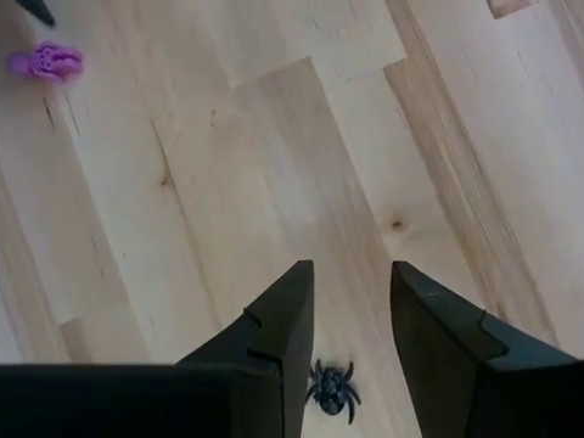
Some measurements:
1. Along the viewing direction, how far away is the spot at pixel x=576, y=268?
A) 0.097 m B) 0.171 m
B)
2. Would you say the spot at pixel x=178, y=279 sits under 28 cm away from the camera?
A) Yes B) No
A)
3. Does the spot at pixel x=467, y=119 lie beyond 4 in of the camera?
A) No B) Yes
B)
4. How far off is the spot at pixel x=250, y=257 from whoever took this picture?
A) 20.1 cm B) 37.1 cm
A)
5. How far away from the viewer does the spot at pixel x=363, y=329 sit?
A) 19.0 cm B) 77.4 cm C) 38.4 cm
A)
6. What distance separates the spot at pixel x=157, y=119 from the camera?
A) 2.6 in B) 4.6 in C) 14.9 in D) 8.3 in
D)
